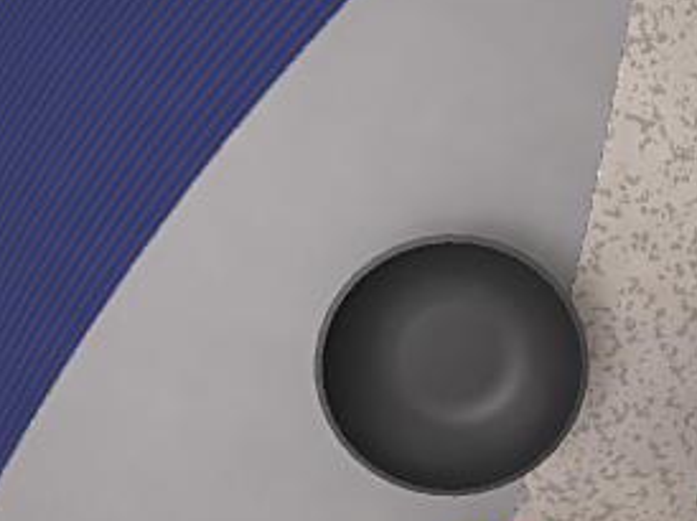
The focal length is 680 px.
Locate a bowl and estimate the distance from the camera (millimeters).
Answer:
(451, 364), 291 millimeters

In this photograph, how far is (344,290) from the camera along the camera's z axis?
26.4cm

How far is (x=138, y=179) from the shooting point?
4.025 ft

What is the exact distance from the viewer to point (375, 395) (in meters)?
0.293

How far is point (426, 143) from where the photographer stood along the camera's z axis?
0.933 ft

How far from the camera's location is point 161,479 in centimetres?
32.4

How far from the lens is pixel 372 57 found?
0.924 feet

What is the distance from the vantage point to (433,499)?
308 millimetres
